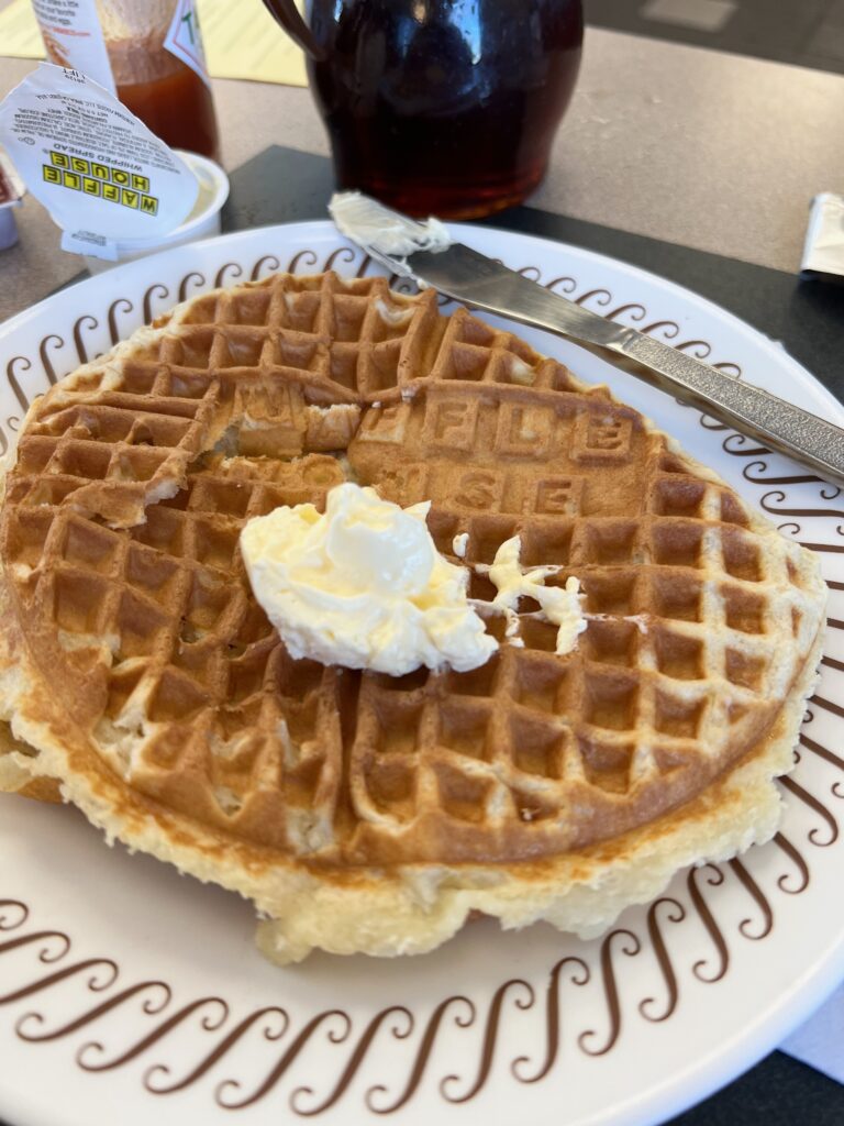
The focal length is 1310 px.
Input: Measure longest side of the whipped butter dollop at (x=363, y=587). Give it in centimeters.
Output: 5.5 cm
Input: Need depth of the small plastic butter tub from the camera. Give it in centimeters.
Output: 36.5 cm
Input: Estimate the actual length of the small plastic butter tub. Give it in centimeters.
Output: 4.7 cm
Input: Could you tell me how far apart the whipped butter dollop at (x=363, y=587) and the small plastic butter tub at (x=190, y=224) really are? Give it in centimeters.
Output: 15.7 cm
